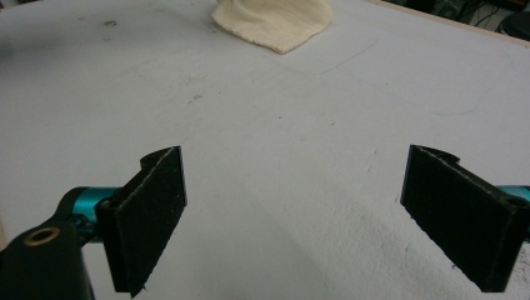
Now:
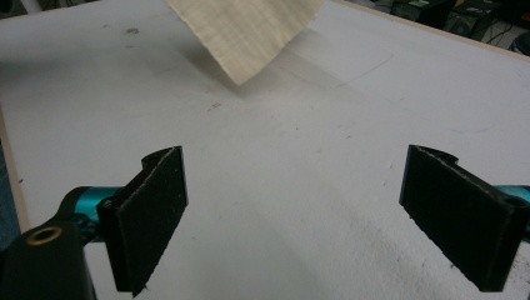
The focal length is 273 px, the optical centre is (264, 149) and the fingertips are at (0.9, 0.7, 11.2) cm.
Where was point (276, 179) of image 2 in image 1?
[259, 169]
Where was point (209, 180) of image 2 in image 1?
[191, 173]
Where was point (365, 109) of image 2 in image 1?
[349, 95]
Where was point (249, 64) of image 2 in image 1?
[232, 54]
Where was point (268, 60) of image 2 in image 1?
[251, 49]
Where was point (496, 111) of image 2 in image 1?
[481, 93]
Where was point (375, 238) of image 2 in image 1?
[359, 225]
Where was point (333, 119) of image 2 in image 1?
[316, 106]
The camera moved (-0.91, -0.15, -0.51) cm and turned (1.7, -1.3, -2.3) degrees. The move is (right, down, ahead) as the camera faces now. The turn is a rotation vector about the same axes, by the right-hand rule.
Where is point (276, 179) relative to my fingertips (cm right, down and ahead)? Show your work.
Match in image 1: (259, 169)
Lens distortion: small
Corrected for the turn = (259, 169) rotated by (-1.7, 1.3, 2.3) degrees = (264, 177)
Disparity in x = 264 - 276 = -12 px
Pixels from centre = 264 - 264 = 0 px
Depth = (focal length * move right - pixels from centre * move ahead) / disparity = (273 * (-0.91) - 0 * (-0.51)) / (-12) = (-248.43 - 0) / (-12) = -248.43 / (-12) = 20.7 cm
Right of the camera = (x - centre x) * depth / focal length = (276 - 264) * 20.7 / 273 = 0.9 cm
Down from the camera = (y - centre y) * depth / focal length = (179 - 149) * 20.7 / 273 = 2.3 cm
From the fingertips = (right, down, depth) - fingertips = (0.9, 2.3, 20.7) - (0.9, 0.7, 11.2) = (0.0, 1.6, 9.5) cm
Would the fingertips close on that exact spot? no
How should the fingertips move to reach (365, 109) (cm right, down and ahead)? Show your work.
Match in image 1: (349, 95)
Lens distortion: small
Corrected for the turn = (349, 95) rotated by (-1.7, 1.3, 2.3) degrees = (357, 107)
Disparity in x = 357 - 365 = -8 px, too small to triangulate
Estimated depth: about 26.0 cm
Right of the camera = (x - centre x) * depth / focal length = (365 - 264) * 26.0 / 273 = 9.6 cm
Down from the camera = (y - centre y) * depth / focal length = (109 - 149) * 26.0 / 273 = -3.8 cm
From the fingertips = (right, down, depth) - fingertips = (9.6, -3.8, 26.0) - (0.9, 0.7, 11.2) = (8.7, -4.5, 14.8) cm
Would the fingertips close on that exact spot? no
